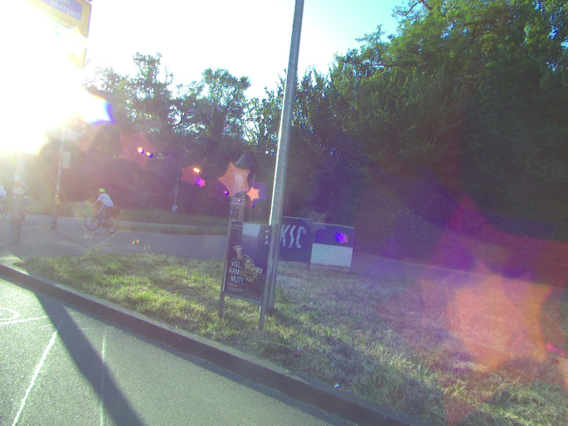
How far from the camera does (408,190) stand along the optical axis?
14.8 meters

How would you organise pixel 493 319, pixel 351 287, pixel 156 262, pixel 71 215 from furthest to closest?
pixel 71 215 > pixel 156 262 > pixel 351 287 > pixel 493 319

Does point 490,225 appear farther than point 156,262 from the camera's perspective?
Yes

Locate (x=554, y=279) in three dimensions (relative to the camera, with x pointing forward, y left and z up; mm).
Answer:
(12752, -9798, -2343)

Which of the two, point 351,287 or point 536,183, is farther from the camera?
point 536,183

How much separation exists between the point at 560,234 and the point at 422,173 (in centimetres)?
523

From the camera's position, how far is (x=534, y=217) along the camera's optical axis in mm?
12985

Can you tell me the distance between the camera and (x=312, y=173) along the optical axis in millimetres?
16379

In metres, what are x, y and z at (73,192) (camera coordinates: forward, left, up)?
(44.32, 26.78, 2.52)

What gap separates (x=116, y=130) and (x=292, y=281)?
134 feet

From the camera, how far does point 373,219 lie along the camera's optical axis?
15.7 metres

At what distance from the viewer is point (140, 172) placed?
4110 centimetres

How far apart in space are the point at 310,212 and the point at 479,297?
37.5ft

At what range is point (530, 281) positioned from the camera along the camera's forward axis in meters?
13.1

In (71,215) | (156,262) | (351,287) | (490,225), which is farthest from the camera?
(71,215)

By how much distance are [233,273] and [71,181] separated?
131 ft

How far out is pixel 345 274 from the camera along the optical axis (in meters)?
9.34

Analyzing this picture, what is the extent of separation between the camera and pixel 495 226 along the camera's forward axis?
44.8 feet

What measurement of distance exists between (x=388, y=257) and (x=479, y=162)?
5123 millimetres

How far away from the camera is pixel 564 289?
12361 millimetres

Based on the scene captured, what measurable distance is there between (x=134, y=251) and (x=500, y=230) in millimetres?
13052

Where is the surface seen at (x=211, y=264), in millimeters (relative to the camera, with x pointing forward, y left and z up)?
(8363, 1733, -1188)

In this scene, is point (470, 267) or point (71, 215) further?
point (71, 215)
